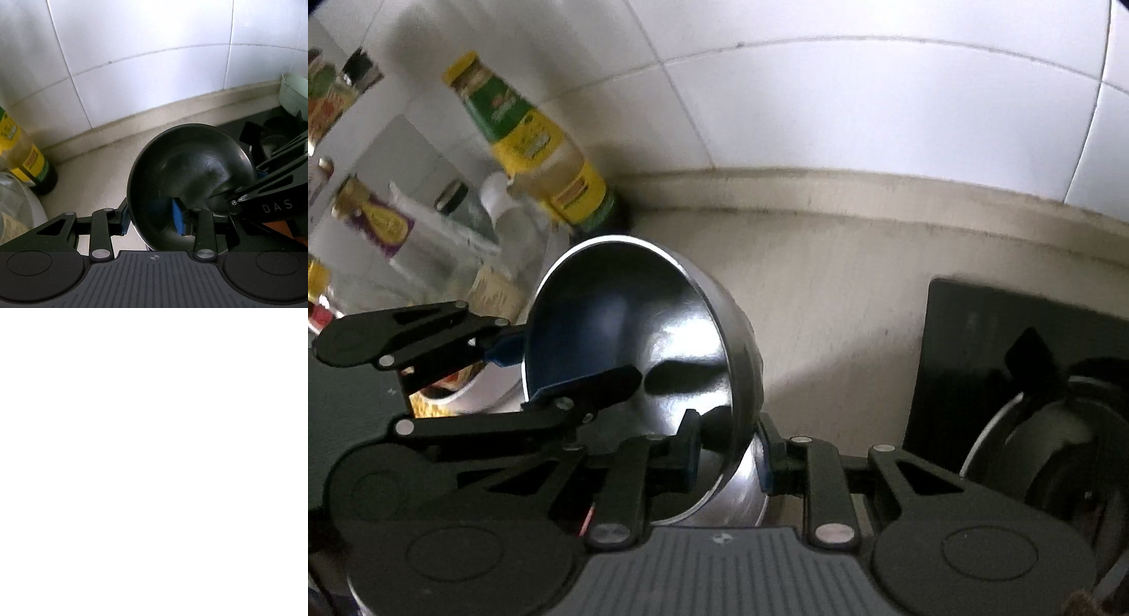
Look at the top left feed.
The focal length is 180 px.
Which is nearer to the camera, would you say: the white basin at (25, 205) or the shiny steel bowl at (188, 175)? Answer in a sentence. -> Of the white basin at (25, 205) and the shiny steel bowl at (188, 175), nearest the camera position is the shiny steel bowl.
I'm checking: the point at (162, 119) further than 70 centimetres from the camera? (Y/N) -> N
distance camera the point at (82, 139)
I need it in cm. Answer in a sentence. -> The estimated depth of the point at (82, 139) from the camera is 31.1 centimetres.
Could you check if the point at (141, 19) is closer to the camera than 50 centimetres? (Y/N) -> Y
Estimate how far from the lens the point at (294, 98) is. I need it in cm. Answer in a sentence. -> The distance between the lens and the point at (294, 98) is 35.4 centimetres.
